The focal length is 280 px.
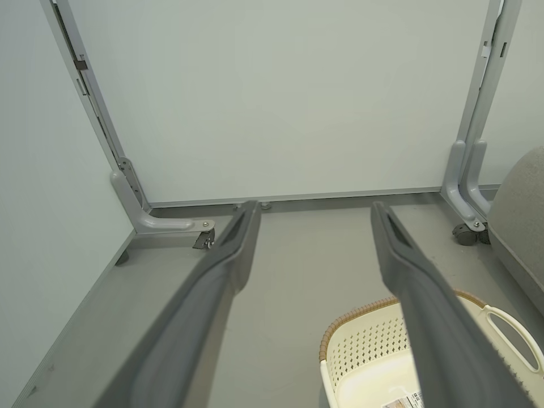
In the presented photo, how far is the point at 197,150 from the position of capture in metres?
0.807

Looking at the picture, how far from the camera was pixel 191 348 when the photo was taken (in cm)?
6.3

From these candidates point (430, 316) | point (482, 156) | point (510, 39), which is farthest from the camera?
point (482, 156)

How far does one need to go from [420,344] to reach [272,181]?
796 mm

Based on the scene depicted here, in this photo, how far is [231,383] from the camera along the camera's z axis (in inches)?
21.11

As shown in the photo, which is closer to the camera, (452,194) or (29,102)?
(29,102)

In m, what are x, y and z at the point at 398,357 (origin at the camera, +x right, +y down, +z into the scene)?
(0.237, 0.289, 0.499)

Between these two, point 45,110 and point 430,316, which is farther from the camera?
point 45,110

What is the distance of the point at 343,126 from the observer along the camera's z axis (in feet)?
2.438

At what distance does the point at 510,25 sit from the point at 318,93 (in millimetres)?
495

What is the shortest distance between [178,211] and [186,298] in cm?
94.1

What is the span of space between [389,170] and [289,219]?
0.350m

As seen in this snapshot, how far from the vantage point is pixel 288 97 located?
2.323 ft

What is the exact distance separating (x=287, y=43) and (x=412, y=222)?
61.8 cm

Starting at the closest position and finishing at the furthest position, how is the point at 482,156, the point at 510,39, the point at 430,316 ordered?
the point at 430,316 < the point at 510,39 < the point at 482,156

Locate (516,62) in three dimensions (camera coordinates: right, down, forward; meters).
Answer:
(0.627, -0.367, 0.614)

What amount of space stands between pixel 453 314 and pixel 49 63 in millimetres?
723

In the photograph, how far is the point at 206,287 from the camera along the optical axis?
75 millimetres

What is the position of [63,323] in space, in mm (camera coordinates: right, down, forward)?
(-397, 229, 574)

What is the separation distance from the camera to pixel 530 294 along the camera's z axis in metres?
0.504

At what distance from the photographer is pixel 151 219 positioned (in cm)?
80.8

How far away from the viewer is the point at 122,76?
70.3 centimetres
